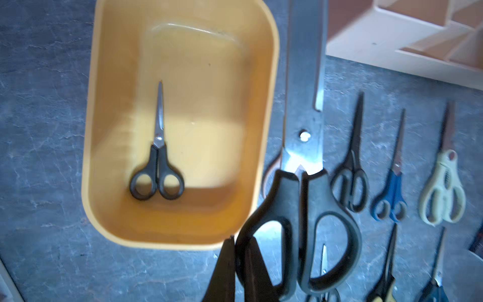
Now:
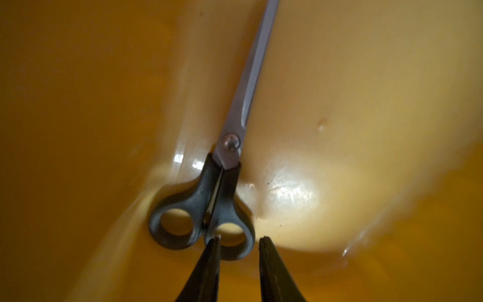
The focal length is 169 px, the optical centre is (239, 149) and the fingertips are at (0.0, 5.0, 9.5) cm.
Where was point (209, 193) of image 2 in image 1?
[155, 161]
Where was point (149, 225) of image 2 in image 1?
[130, 188]
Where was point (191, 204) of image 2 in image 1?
[148, 170]
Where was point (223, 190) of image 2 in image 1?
[161, 158]
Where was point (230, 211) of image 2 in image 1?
[168, 168]
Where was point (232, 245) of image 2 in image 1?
[174, 193]
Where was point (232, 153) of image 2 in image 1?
[160, 140]
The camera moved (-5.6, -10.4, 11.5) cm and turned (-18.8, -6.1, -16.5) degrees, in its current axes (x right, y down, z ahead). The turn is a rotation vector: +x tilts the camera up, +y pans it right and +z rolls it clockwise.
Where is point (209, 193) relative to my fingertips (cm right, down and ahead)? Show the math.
In image 1: (155, 161)
Lens distortion: small
With the camera's turn undone = (155, 161) rotated by (18.8, 6.1, 16.5) degrees = (181, 84)
Shift in y = 84 − 193 = -109 px
Pixels from centre = 84 − 149 = -65 px
Depth = (focal length × move down − pixels from centre × move ahead) / shift = (169 × (-10.4) − (-65) × 11.5) / (-109) = (-1757.6 − (-747.5)) / (-109) = -1010.1 / (-109) = 9.3 cm
Right of the camera ≈ -1.7 cm
Down from the camera ≈ 2.2 cm
From the fingertips = (right, down, depth) − fingertips = (-1.7, 2.2, 9.3) − (0.0, 5.0, 9.5) = (-1.7, -2.8, -0.2) cm
Between the fingers? no
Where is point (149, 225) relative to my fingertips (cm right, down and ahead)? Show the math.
In image 1: (130, 188)
Lens distortion: small
With the camera's turn undone = (130, 188) rotated by (18.8, 6.1, 16.5) degrees = (155, 104)
Shift in y = 104 − 225 = -121 px
Pixels from centre = 104 − 149 = -45 px
Depth = (focal length × move down − pixels from centre × move ahead) / shift = (169 × (-10.4) − (-45) × 11.5) / (-121) = (-1757.6 − (-517.5)) / (-121) = -1240.1 / (-121) = 10.2 cm
Right of the camera ≈ -5.4 cm
Down from the camera ≈ 4.3 cm
From the fingertips = (right, down, depth) − fingertips = (-5.4, 4.3, 10.2) − (0.0, 5.0, 9.5) = (-5.4, -0.7, 0.7) cm
Between the fingers? no
